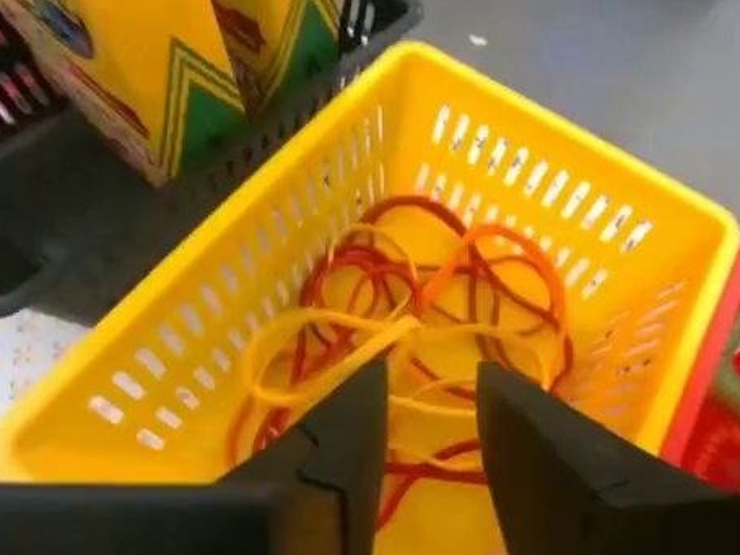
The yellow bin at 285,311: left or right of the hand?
left
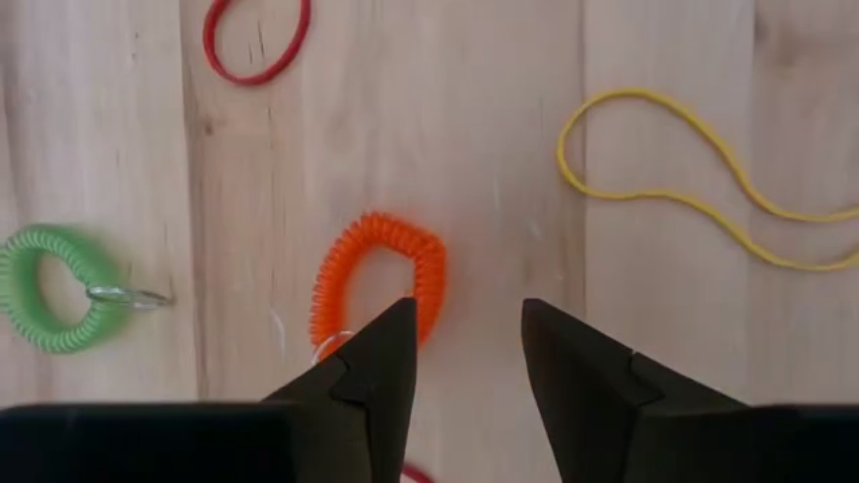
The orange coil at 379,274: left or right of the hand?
left
